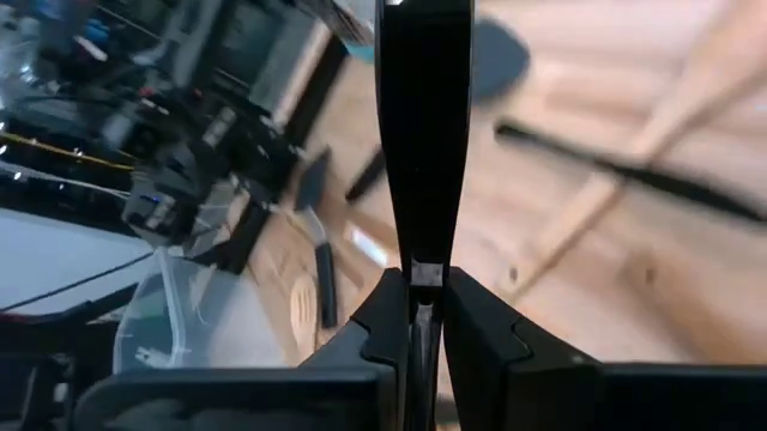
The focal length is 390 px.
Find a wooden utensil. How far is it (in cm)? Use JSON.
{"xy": [728, 59], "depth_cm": 26.4}
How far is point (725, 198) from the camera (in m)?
0.24
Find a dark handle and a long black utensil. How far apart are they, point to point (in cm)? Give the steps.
Dark handle: at (324, 252), depth ≈ 52.4 cm
Long black utensil: at (690, 189), depth ≈ 25.9 cm
Gap in the image plane ≈ 30.0 cm
Depth gap = 52.4 − 25.9 = 26.5 cm
Distance = √(gap in the image plane² + depth gap²) = √(30.0² + 26.5²) = 40.0 cm
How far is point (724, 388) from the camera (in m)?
0.04
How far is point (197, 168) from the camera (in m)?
0.46
